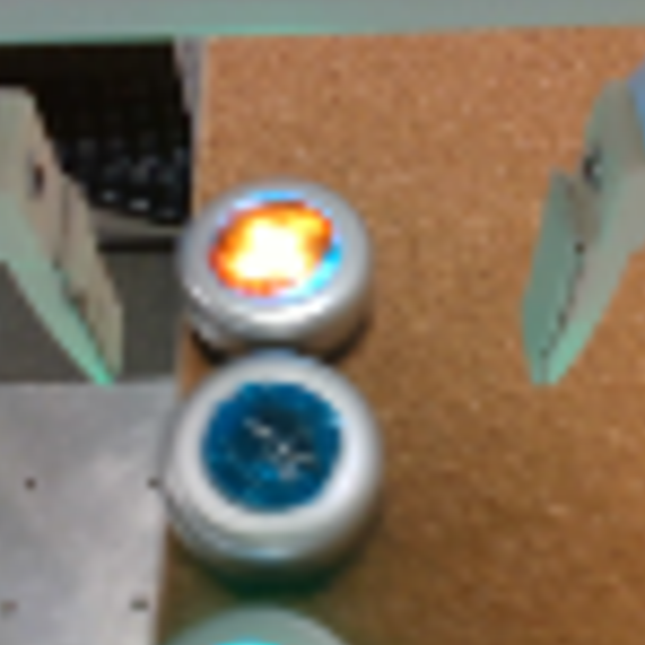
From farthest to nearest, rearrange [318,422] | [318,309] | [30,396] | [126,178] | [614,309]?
[126,178]
[30,396]
[614,309]
[318,309]
[318,422]

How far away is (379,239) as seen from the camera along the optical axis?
1.184ft

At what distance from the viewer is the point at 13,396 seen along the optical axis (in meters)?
0.820

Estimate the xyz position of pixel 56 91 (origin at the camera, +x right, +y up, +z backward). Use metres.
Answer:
(-0.554, 0.484, -1.949)

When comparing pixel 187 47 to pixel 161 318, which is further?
pixel 161 318

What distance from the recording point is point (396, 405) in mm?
323

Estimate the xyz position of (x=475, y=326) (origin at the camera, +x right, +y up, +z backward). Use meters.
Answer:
(0.057, -0.002, -0.339)

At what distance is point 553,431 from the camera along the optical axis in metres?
0.316

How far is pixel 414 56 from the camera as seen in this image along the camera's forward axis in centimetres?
41.2

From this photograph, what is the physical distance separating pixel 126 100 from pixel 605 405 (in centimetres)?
176.3

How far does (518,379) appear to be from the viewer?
32.7 cm

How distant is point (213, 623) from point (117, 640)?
0.494 metres

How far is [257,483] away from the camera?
264mm

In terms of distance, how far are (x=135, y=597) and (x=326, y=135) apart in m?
0.468

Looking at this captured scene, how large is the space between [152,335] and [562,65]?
1537 mm

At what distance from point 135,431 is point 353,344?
1.644ft

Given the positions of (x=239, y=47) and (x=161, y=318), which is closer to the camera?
(x=239, y=47)

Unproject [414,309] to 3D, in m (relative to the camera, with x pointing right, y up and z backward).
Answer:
(0.034, 0.005, -0.343)

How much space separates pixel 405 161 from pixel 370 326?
0.082 m

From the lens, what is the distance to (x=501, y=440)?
315 mm

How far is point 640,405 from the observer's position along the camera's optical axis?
0.320 meters

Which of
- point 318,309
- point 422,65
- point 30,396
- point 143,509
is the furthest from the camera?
point 30,396

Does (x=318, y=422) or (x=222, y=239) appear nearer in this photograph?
(x=318, y=422)
